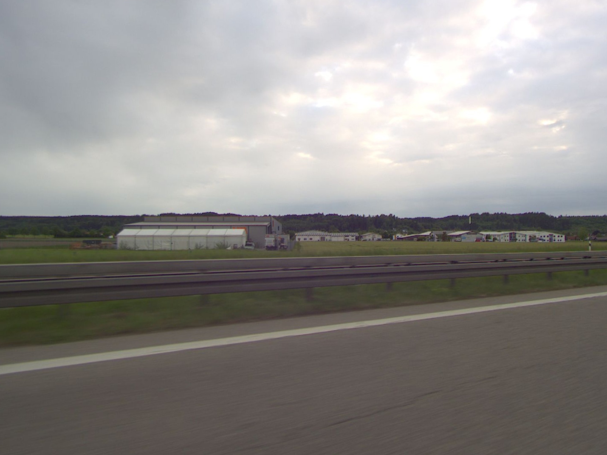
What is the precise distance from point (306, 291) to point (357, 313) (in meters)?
1.13

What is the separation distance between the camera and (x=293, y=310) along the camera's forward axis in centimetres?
705

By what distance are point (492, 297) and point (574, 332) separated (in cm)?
314

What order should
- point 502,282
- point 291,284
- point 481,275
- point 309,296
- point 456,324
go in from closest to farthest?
point 456,324, point 291,284, point 309,296, point 481,275, point 502,282

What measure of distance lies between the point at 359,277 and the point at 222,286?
2779 mm

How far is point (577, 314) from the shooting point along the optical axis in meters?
7.44

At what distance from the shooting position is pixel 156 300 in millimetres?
7535

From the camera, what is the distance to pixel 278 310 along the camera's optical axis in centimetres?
711

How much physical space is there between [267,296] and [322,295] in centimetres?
111

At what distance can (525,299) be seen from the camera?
29.4ft

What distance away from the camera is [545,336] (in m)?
5.88

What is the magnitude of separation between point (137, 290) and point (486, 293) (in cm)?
730

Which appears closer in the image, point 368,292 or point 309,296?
point 309,296

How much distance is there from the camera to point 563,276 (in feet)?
40.3

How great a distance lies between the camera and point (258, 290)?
7061 mm

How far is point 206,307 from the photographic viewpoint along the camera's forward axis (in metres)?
7.00

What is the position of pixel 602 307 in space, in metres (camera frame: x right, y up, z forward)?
(5.90, -1.52, 8.05)

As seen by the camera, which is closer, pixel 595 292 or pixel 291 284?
pixel 291 284

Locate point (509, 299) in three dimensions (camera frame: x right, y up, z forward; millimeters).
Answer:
(4454, -1498, 8882)

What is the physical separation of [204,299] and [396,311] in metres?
3.44

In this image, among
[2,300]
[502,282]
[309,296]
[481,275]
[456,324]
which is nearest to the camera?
[2,300]

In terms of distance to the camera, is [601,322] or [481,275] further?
[481,275]

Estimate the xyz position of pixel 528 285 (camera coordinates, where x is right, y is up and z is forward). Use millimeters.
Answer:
(5853, -1435, 10681)
